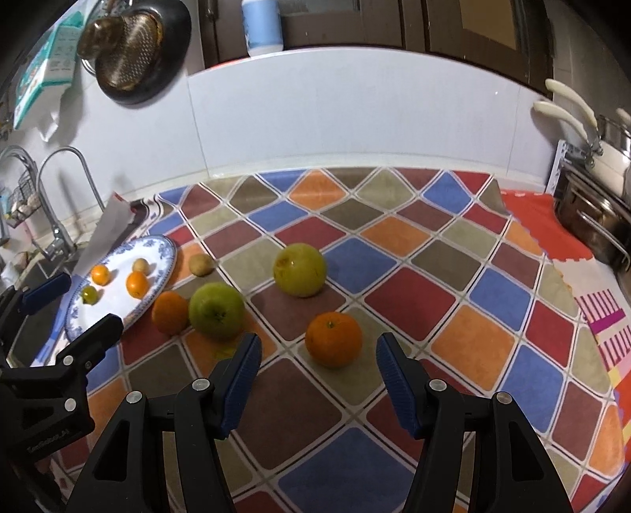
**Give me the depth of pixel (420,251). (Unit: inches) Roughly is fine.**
around 11 inches

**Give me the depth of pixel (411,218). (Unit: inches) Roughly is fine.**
around 13 inches

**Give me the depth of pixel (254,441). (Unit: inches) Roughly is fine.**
around 5 inches

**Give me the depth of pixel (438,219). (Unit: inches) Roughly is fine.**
around 12 inches

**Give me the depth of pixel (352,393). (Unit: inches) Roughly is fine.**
around 6 inches

